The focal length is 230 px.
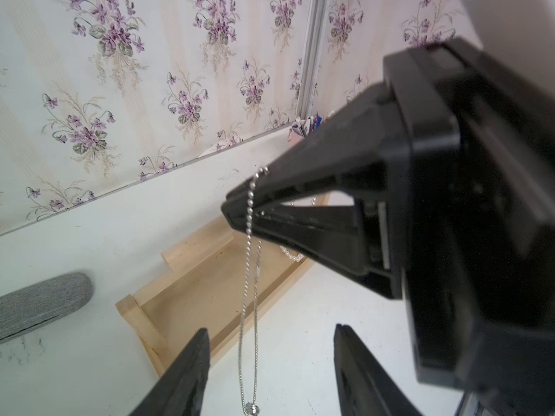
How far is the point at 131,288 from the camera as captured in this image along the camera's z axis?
16.11 inches

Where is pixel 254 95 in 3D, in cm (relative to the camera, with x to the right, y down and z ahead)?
(-7.3, -33.5, 73.7)

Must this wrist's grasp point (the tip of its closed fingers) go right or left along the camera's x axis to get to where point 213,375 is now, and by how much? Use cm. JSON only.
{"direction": "left", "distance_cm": 9.1}

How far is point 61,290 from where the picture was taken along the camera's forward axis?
362 millimetres

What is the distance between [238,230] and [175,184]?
541 millimetres

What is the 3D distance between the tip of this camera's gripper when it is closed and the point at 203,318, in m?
0.335

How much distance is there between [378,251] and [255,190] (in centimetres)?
5.0

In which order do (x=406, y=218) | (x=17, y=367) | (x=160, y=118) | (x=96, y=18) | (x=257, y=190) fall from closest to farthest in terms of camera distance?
(x=406, y=218)
(x=257, y=190)
(x=17, y=367)
(x=96, y=18)
(x=160, y=118)

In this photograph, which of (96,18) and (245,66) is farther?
(245,66)

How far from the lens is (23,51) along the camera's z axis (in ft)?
1.245

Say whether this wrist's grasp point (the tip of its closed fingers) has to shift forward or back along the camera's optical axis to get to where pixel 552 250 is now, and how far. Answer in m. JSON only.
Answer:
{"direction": "back", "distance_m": 0.061}

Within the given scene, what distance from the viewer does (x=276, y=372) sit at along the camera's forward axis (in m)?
0.345

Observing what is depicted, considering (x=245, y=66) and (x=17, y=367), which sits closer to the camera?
(x=17, y=367)

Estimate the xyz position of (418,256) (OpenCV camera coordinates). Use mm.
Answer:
(41, 13, 68)

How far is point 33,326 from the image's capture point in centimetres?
34.2

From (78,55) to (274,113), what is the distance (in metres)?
0.546

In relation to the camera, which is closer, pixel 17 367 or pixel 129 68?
pixel 17 367

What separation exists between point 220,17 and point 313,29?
0.322 meters

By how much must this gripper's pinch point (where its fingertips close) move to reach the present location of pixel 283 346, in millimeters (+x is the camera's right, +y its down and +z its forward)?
(11, 154, 273)

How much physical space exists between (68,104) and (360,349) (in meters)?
0.621

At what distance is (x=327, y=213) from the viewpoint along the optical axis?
109mm

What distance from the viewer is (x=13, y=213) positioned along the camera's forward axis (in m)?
0.477

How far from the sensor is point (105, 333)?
360mm

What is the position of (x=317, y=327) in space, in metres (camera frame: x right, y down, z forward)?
(0.066, 0.186, 0.393)

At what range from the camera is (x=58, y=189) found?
1.675 ft

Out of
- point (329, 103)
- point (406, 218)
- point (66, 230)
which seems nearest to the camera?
point (406, 218)

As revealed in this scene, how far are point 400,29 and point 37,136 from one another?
83.9 cm
